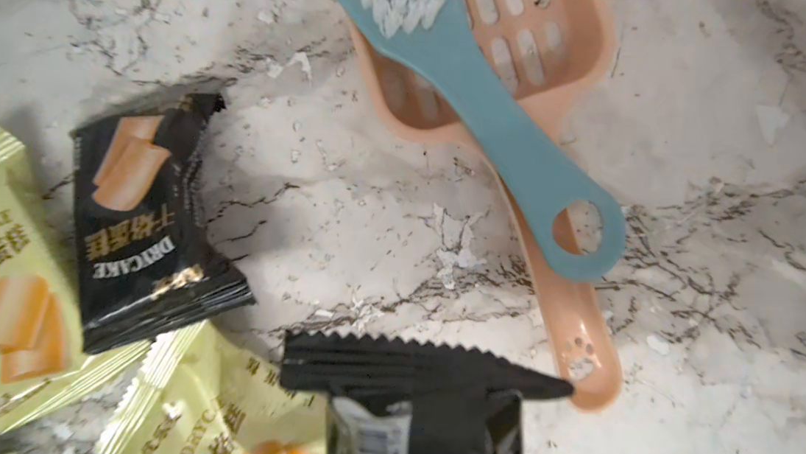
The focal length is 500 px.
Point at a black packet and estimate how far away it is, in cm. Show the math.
Pixel: (155, 279)
Opposite edges: (135, 107), (169, 330)
Size in pixels = √((169 − 135)² + (330 − 107)²) = 226 px
Real size ≈ 6.9 cm
Depth = focal length × real size ÷ size in pixels = 500 × 6.9 ÷ 226 = 15.3 cm
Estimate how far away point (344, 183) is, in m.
0.185
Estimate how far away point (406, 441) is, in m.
0.075
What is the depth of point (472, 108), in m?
0.162
